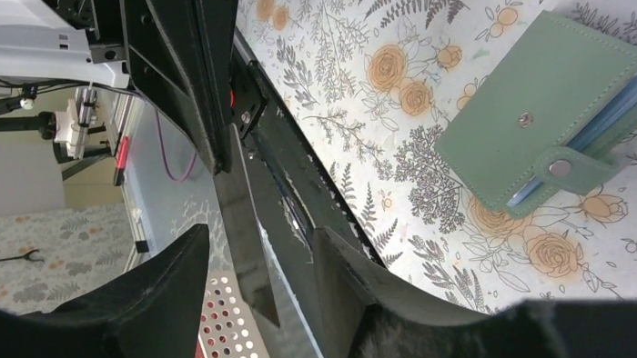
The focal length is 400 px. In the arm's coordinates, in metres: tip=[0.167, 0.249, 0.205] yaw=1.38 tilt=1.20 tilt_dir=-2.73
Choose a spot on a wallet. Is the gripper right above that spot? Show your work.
Wallet: at (552, 110)
Where the gripper would land: (478, 207)
Offset right in the image ≈ 0.038 m
Offset up in the image ≈ 0.054 m
Image right, in the arm's axes = (cos(yaw), sin(yaw)) = (cos(1.38), sin(1.38)) = (0.190, 0.982)
Image up, in the arm's axes = (-sin(yaw), cos(yaw)) = (-0.982, 0.190)
Move = offset right · image right + offset up · image up = 0.038 · (0.190, 0.982) + 0.054 · (-0.982, 0.190) = (-0.046, 0.048) m
Goal = tip + move = (0.167, 0.249) + (-0.046, 0.048) = (0.121, 0.297) m
Distance to move = √((-0.046)² + 0.048²) = 0.066 m
Lined up (within 0.02 m)? 0.066 ≥ 0.02, so no
